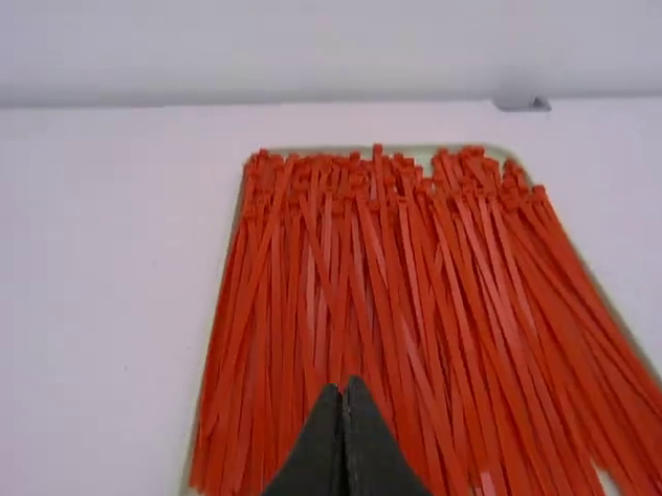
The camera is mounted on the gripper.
Check: the point at (173, 225) nearer than 40 cm to camera?
Yes

Need to know the nearer one: the point at (239, 168) or the point at (454, 274).
The point at (454, 274)

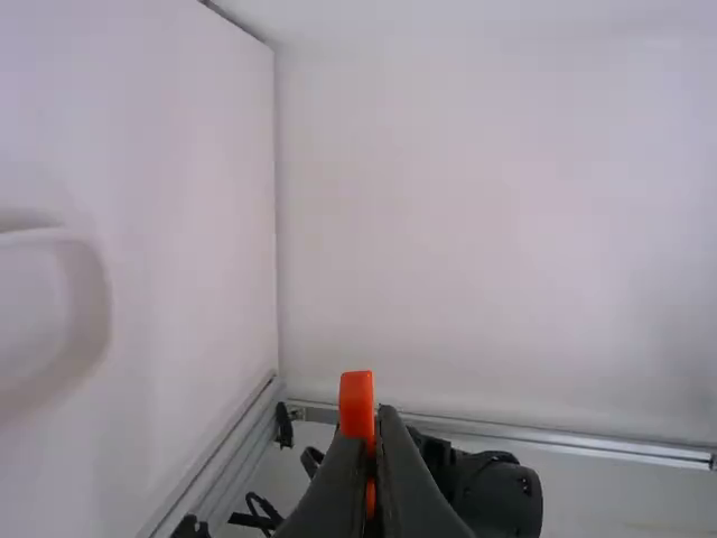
Check: the point at (55, 442) nearer than 20 cm to camera?
No

Need to know the nearer one: the point at (183, 197) or the point at (521, 309).
The point at (183, 197)

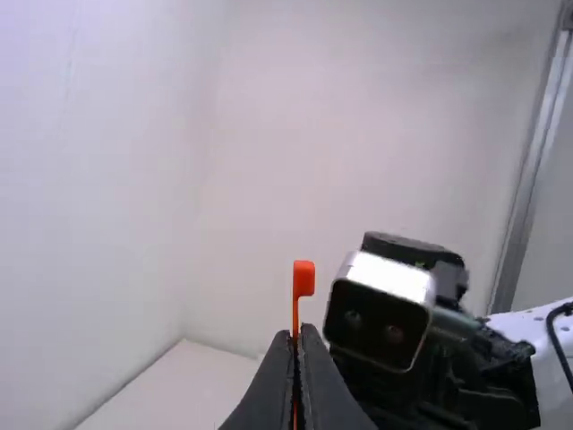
Check: the point at (169, 208) nearer than 40 cm to camera?
No

Need to know the nearer one: the point at (232, 131) or the point at (66, 88).
The point at (66, 88)

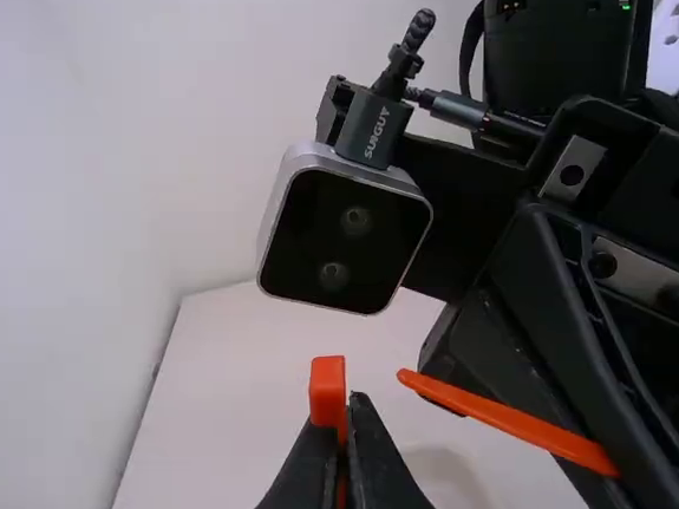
Check: the point at (382, 27) nearer than 60 cm to camera?
No

Need to know the nearer one: the point at (305, 18) or the point at (377, 135).
The point at (377, 135)

